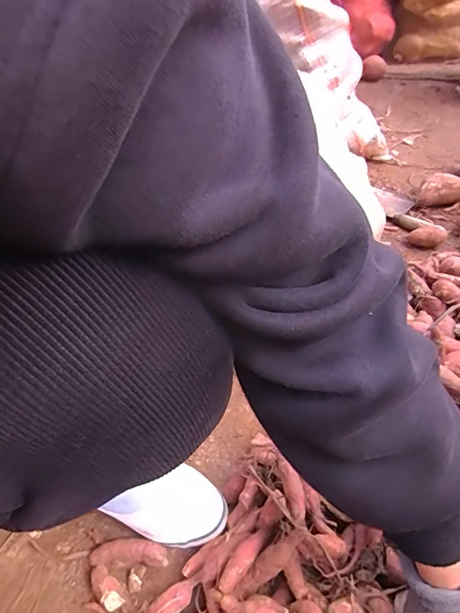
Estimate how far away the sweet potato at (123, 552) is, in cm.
47.3
